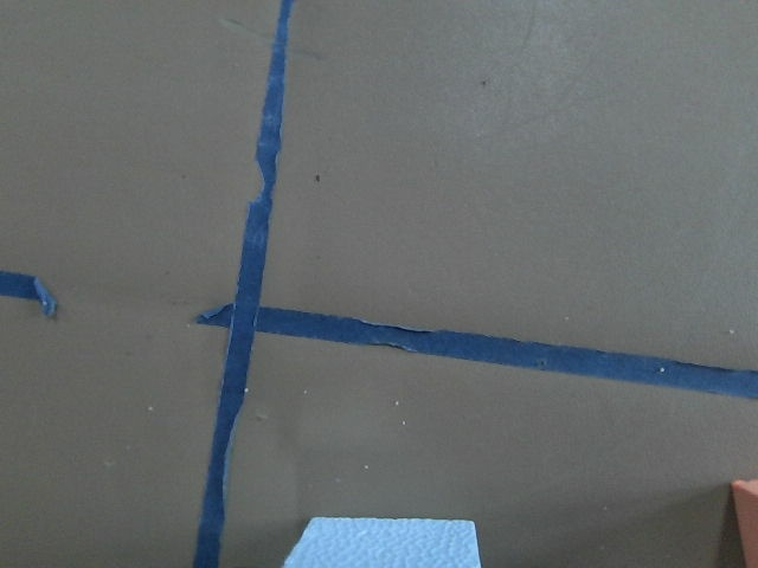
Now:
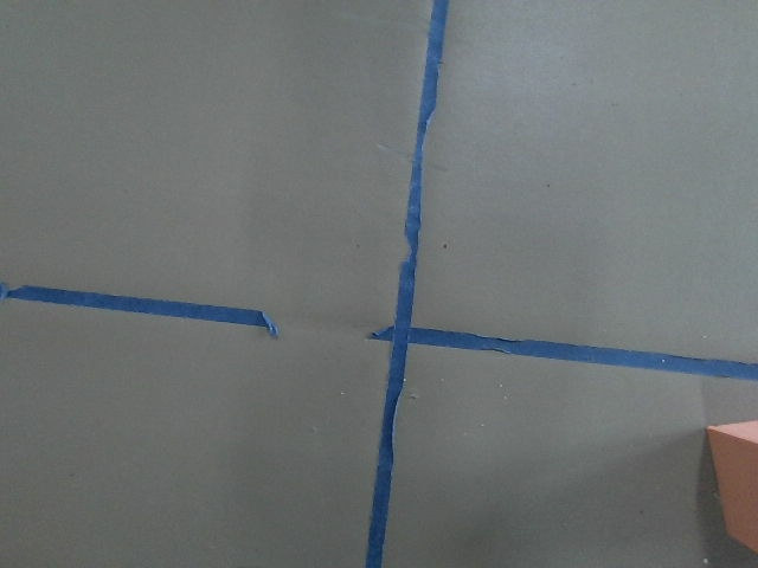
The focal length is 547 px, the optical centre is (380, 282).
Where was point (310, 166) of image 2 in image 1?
[118, 52]
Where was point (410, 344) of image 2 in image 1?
[258, 334]
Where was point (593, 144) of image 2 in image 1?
[560, 16]
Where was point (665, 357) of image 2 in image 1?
[665, 364]
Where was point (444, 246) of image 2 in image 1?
[317, 179]
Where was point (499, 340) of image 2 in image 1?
[397, 330]
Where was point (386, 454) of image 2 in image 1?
[213, 509]
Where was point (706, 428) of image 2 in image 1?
[731, 485]
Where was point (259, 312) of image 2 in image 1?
[31, 279]
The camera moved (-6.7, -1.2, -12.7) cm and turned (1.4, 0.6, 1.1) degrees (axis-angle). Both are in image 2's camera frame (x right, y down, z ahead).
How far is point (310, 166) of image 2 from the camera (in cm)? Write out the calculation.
In image 1: (118, 52)
Lens distortion: small
Corrected for the turn = (118, 52) rotated by (-1.4, -0.6, -1.1) degrees = (109, 72)
Parallax in x = 109 - 310 = -201 px
Pixels from centre = 109 - 380 = -271 px
Depth = (focal length * move right - pixels from centre * move ahead) / parallax = (547 * (-6.7) - (-271) * (-12.7)) / (-201) = (-3664.9 - 3441.7) / (-201) = -7106.6 / (-201) = 35.4 cm
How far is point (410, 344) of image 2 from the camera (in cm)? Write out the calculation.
In image 1: (258, 334)
Lens distortion: small
Corrected for the turn = (258, 334) rotated by (-1.4, -0.6, -1.1) degrees = (253, 350)
Parallax in x = 253 - 410 = -157 px
Pixels from centre = 253 - 380 = -127 px
Depth = (focal length * move right - pixels from centre * move ahead) / parallax = (547 * (-6.7) - (-127) * (-12.7)) / (-157) = (-3664.9 - 1612.9) / (-157) = -5277.8 / (-157) = 33.6 cm
